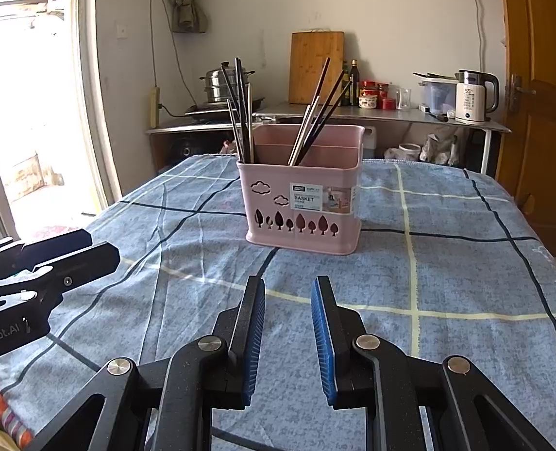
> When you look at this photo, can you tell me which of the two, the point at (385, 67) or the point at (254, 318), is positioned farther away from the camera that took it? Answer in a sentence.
Comparing how far the point at (385, 67) and the point at (254, 318) are from the camera, the farther is the point at (385, 67).
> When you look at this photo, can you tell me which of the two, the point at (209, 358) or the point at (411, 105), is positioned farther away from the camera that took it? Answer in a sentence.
Comparing how far the point at (209, 358) and the point at (411, 105) are from the camera, the farther is the point at (411, 105).
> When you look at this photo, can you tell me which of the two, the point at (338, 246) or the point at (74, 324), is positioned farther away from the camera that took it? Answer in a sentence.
Comparing how far the point at (338, 246) and the point at (74, 324) are from the camera, the farther is the point at (338, 246).
